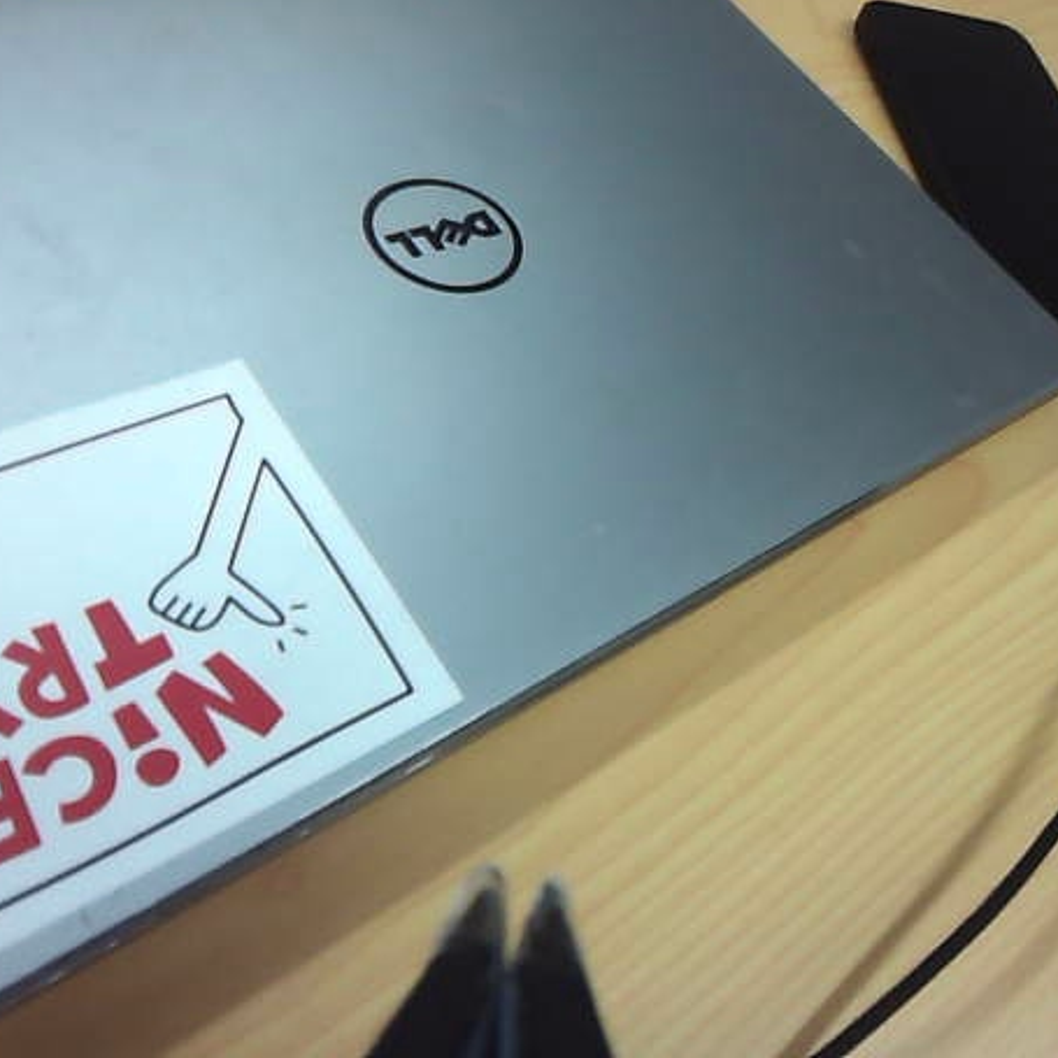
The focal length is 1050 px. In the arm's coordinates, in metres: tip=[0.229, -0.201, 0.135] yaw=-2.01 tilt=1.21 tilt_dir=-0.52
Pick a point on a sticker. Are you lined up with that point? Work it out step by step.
Sticker: at (124, 605)
Spot straight below the gripper: below the image
Error right in the image: about -0.064 m
Error up in the image: about 0.075 m
Image right, in the arm's axes = (cos(yaw), sin(yaw)) = (cos(-2.01), sin(-2.01)) = (-0.425, -0.905)
Image up, in the arm's axes = (-sin(yaw), cos(yaw)) = (0.905, -0.425)
Move = error right * image right + error up * image up = -0.064 * (-0.425, -0.905) + 0.075 * (0.905, -0.425) = (0.095, 0.026) m
Target = tip + move = (0.229, -0.201) + (0.095, 0.026) = (0.324, -0.175) m
Length of the move = sqrt(0.095^2 + 0.026^2) = 0.098 m
Lined up (within 0.02 m)? 0.098 >= 0.02, so no
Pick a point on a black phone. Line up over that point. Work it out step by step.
Black phone: at (1003, 156)
Spot straight below the gripper: below the image
Error right in the image: about 0.168 m
Error up in the image: about 0.318 m
Image right, in the arm's axes = (cos(yaw), sin(yaw)) = (cos(-2.01), sin(-2.01)) = (-0.425, -0.905)
Image up, in the arm's axes = (-sin(yaw), cos(yaw)) = (0.905, -0.425)
Move = error right * image right + error up * image up = 0.168 * (-0.425, -0.905) + 0.318 * (0.905, -0.425) = (0.216, -0.287) m
Target = tip + move = (0.229, -0.201) + (0.216, -0.287) = (0.445, -0.488) m
Length of the move = sqrt(0.216^2 + (-0.287)^2) = 0.359 m
Lined up before moving (within 0.02 m)? 0.359 >= 0.02, so no
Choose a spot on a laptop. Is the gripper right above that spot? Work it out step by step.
Laptop: at (361, 331)
Spot straight below the gripper: below the image
Error right in the image: about -0.036 m
Error up in the image: about 0.154 m
Image right, in the arm's axes = (cos(yaw), sin(yaw)) = (cos(-2.01), sin(-2.01)) = (-0.425, -0.905)
Image up, in the arm's axes = (-sin(yaw), cos(yaw)) = (0.905, -0.425)
Move = error right * image right + error up * image up = -0.036 * (-0.425, -0.905) + 0.154 * (0.905, -0.425) = (0.155, -0.033) m
Target = tip + move = (0.229, -0.201) + (0.155, -0.033) = (0.384, -0.234) m
Length of the move = sqrt(0.155^2 + (-0.033)^2) = 0.158 m
Lined up (within 0.02 m)? 0.158 >= 0.02, so no
